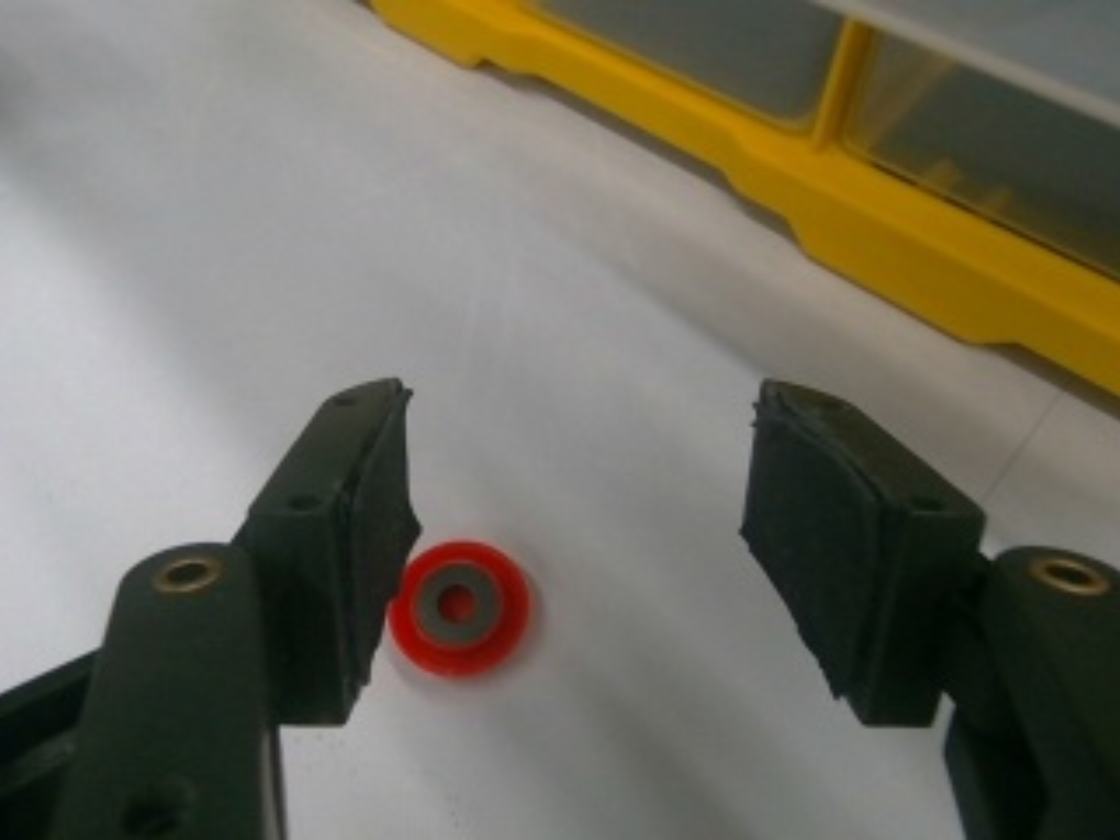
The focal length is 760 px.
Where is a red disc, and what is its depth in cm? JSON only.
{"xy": [463, 603], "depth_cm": 15.8}
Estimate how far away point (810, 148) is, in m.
0.199
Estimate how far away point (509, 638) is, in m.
0.152
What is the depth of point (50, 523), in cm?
18.1
